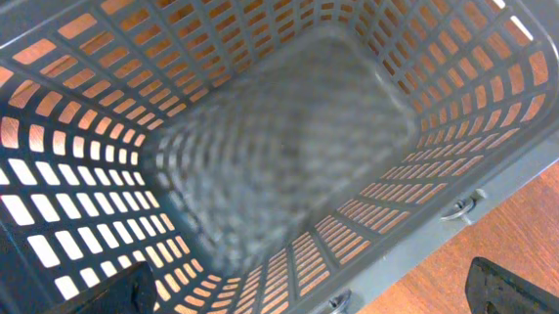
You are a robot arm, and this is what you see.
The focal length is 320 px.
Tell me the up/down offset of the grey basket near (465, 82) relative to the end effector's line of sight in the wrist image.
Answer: 0.1 inches up
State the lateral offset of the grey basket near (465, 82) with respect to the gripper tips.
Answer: 6.4 inches right
